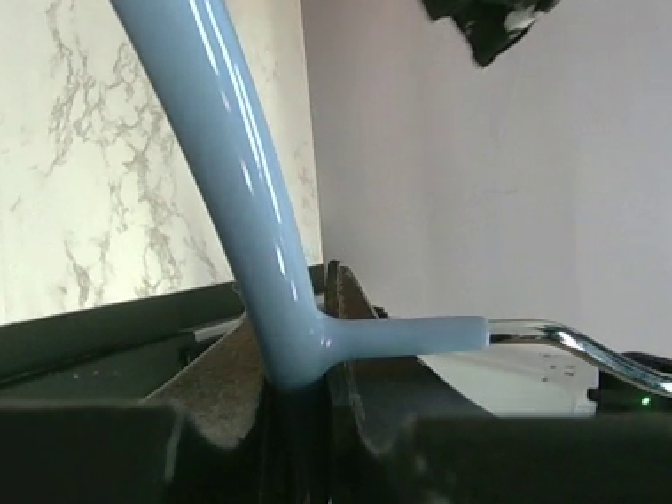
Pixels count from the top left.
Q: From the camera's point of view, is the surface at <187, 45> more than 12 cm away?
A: no
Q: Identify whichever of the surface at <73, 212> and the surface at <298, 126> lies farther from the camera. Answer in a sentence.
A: The surface at <298, 126> is the farther one.
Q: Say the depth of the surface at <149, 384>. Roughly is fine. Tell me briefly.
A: Maybe 58 cm.
